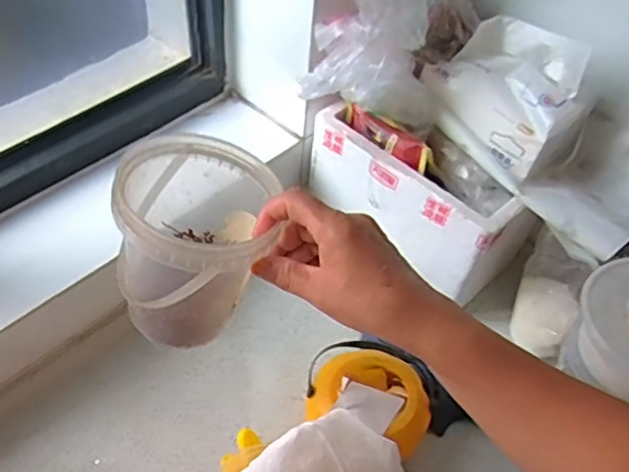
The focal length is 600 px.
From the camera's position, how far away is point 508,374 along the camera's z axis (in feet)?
1.262

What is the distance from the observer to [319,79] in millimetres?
660

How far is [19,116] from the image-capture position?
84.8cm

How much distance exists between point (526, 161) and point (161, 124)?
441 millimetres

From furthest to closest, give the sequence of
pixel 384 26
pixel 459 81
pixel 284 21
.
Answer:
pixel 284 21
pixel 459 81
pixel 384 26

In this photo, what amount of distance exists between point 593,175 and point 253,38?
1.405 feet

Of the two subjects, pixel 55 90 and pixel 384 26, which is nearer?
pixel 384 26

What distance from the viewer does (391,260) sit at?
15.48 inches

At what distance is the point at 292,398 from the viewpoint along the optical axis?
2.196 ft

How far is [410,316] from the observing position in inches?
14.72

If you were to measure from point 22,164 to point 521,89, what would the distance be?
1.764 ft

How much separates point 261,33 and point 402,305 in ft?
1.660

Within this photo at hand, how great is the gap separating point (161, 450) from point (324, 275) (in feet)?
1.139

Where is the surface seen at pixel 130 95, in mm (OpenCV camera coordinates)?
(-233, -172, 785)

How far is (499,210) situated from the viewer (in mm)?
681

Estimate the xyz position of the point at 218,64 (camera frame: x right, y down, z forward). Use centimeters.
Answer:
(-12.7, -21.7, 82.3)

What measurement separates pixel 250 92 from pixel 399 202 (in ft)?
0.884

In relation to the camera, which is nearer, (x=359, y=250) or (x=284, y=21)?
(x=359, y=250)

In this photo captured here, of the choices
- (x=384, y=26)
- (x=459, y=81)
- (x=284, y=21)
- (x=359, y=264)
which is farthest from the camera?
(x=284, y=21)

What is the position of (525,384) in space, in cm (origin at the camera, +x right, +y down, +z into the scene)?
(13.6, 9.7, 38.6)

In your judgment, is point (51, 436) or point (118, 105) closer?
point (51, 436)

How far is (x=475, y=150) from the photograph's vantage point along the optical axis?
26.90 inches

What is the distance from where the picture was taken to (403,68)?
65.0 centimetres
